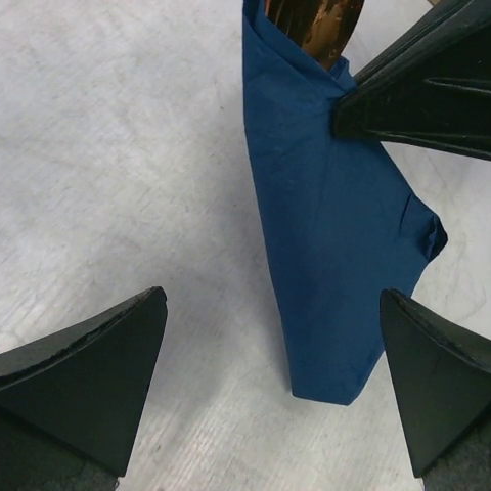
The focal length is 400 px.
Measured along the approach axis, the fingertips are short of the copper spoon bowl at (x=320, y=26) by 66 mm.
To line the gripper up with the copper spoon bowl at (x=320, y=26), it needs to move 15 mm right.
